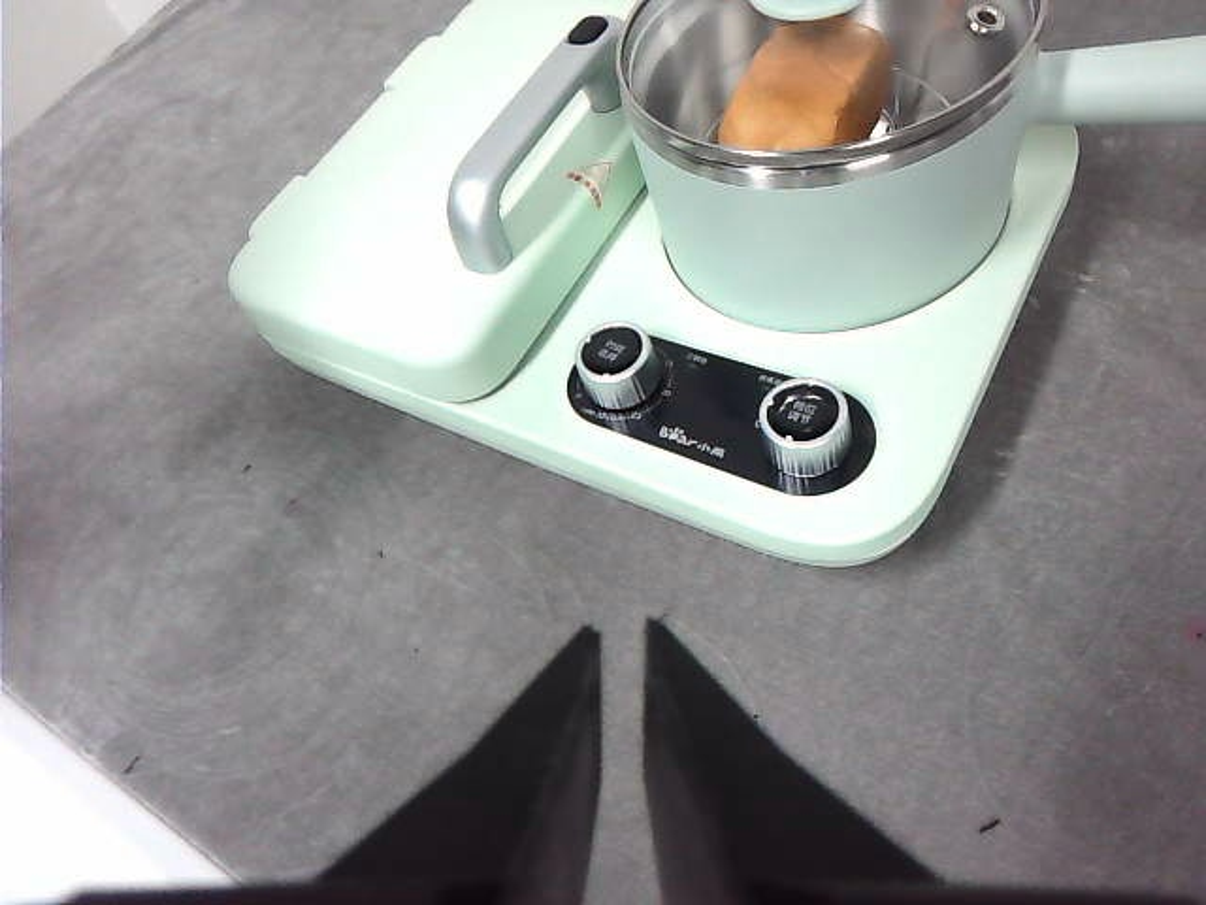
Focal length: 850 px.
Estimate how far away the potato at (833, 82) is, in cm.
31.9
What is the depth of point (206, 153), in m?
0.665
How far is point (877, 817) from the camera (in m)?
0.305
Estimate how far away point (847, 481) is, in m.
0.317
